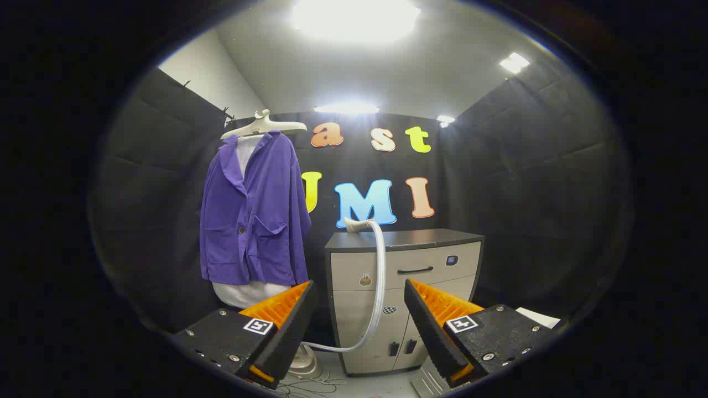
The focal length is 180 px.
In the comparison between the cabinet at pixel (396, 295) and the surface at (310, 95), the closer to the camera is the cabinet at pixel (396, 295).
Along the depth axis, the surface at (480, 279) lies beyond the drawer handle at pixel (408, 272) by 29.8 cm.
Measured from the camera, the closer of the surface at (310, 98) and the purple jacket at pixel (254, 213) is the purple jacket at pixel (254, 213).
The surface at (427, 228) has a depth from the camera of 104.0 cm.
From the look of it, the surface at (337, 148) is 114.5 cm from the camera.
